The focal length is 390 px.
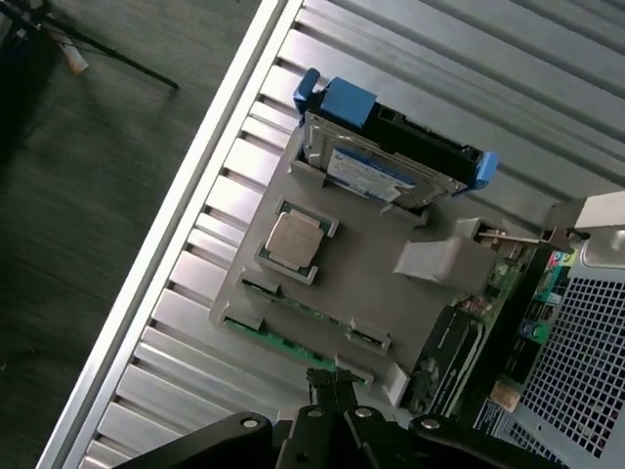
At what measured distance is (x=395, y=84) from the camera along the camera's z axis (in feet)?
1.23

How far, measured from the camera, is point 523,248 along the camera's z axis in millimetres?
285

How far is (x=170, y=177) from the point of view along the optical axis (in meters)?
1.22

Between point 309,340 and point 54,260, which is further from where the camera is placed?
point 54,260

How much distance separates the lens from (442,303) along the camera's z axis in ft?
1.18

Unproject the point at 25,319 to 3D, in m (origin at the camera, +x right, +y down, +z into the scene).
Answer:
(-0.896, 0.254, 1.192)

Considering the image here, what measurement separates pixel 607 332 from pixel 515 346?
9.5 cm

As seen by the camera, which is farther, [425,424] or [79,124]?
[79,124]

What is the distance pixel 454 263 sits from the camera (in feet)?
0.73

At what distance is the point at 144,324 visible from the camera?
366 millimetres

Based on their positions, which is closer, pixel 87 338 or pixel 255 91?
pixel 255 91

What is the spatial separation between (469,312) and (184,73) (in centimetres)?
122.9

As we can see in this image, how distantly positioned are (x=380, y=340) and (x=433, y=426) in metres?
0.24

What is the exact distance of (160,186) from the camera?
121.6 cm

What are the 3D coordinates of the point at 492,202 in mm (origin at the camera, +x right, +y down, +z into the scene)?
(175, -35, 371)

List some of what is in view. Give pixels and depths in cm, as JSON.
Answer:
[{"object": "processor chip", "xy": [293, 239], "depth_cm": 34.6}, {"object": "ram", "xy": [283, 342], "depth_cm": 34.3}]

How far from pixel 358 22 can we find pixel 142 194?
1.02m

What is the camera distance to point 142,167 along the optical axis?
48.07 inches
